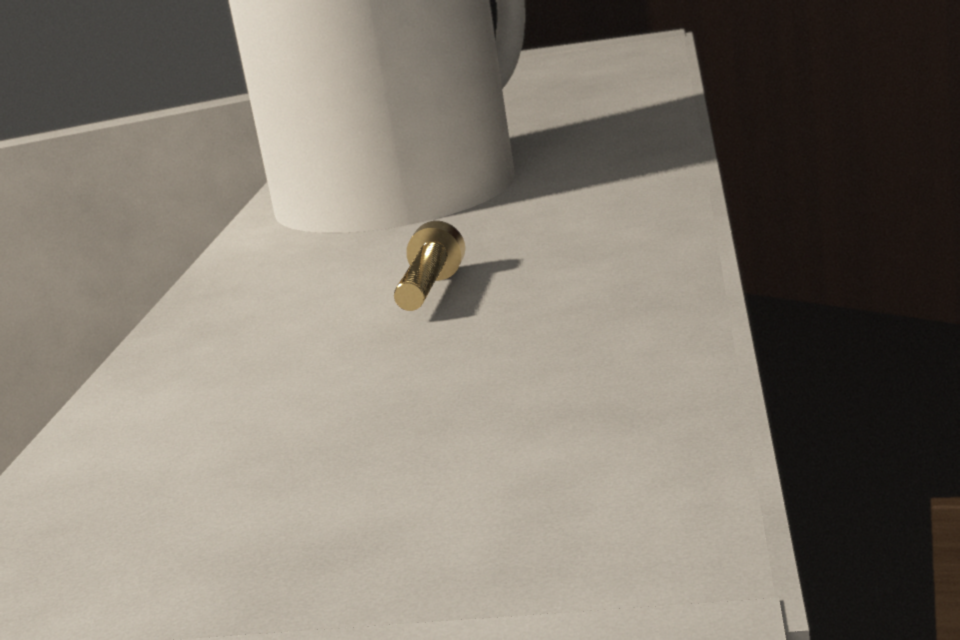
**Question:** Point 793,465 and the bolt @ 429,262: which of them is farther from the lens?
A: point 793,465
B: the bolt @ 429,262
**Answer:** A

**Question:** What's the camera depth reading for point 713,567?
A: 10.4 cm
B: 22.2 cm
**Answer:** B

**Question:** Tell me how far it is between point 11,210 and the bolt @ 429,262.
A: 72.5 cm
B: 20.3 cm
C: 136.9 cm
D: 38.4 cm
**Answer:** D

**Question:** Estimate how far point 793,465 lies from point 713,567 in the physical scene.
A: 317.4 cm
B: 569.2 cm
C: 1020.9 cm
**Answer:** A

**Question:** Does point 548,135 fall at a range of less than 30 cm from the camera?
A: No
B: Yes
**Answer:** A

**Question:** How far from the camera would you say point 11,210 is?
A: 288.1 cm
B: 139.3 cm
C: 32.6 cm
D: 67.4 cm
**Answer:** D

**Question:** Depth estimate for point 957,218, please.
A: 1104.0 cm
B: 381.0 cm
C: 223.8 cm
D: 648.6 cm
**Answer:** B

